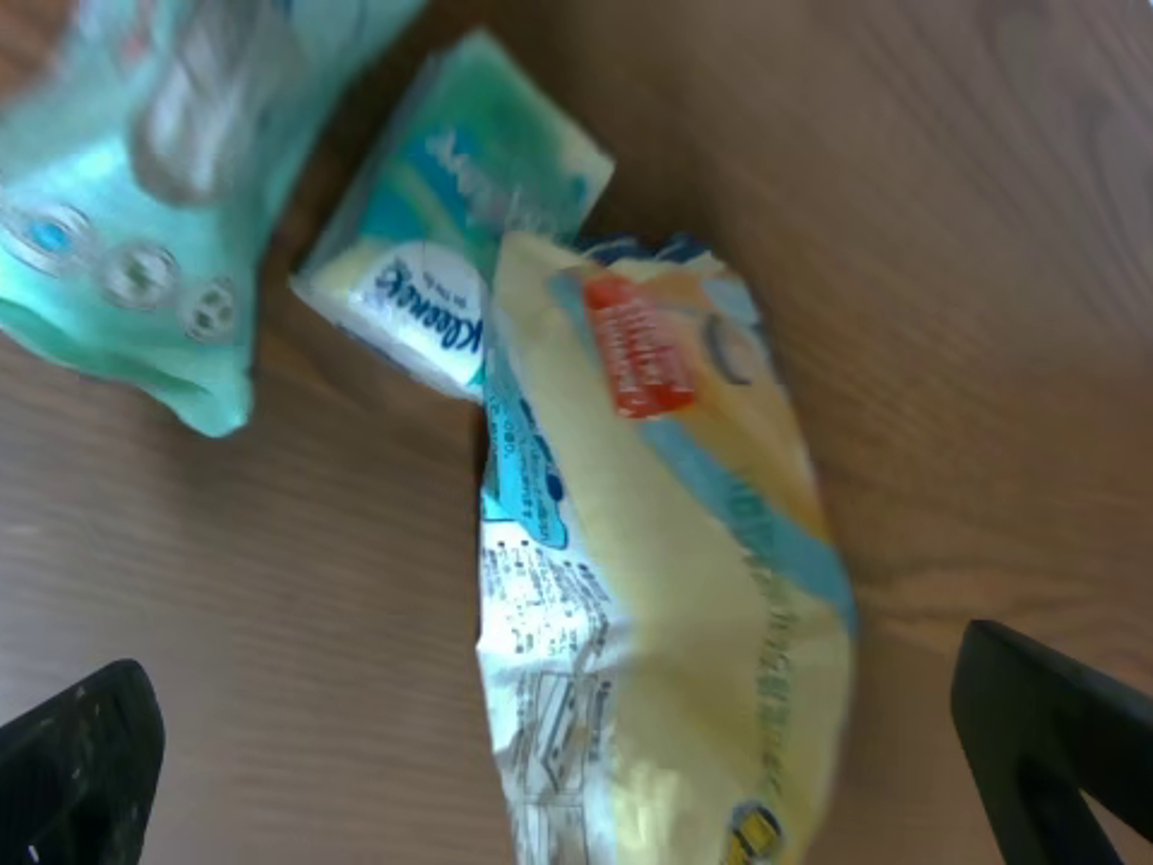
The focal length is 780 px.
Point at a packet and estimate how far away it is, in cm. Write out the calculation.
Position in the image: (484, 166)
Edge pixels: (380, 350), (535, 90)
Apparent size = √((535 - 380)² + (350 - 90)²) = 303 px
Real size ≈ 7.2 cm
Distance from the camera = focal length × real size / apparent size = 780 × 7.2 / 303 = 18.5 cm
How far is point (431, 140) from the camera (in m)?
0.173
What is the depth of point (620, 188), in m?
0.237
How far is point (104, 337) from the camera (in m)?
0.144
